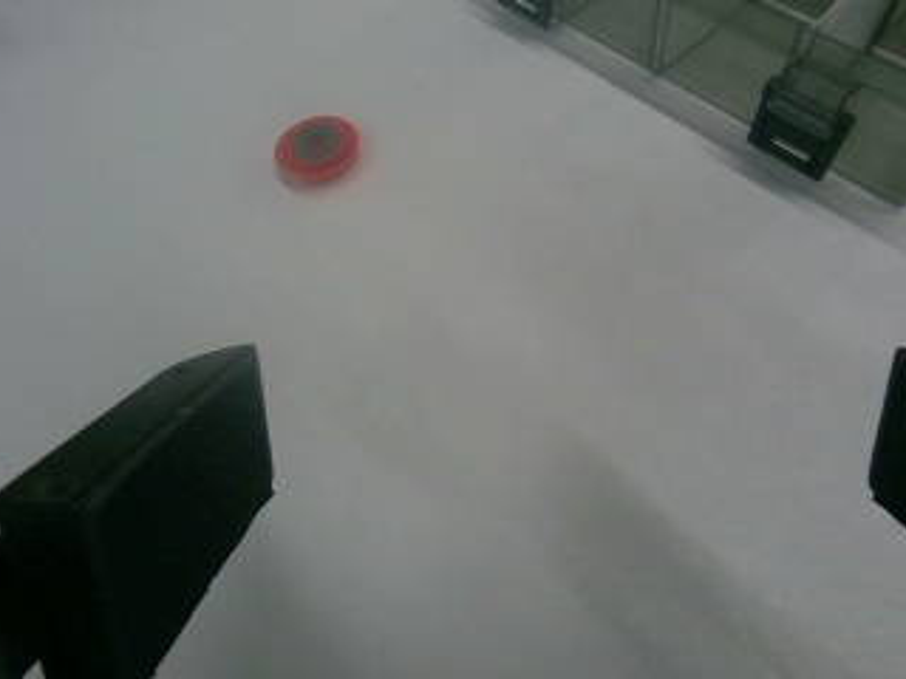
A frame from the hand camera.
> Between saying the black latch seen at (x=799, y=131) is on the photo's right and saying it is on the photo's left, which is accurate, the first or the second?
the first
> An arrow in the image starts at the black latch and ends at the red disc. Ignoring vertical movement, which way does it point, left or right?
left
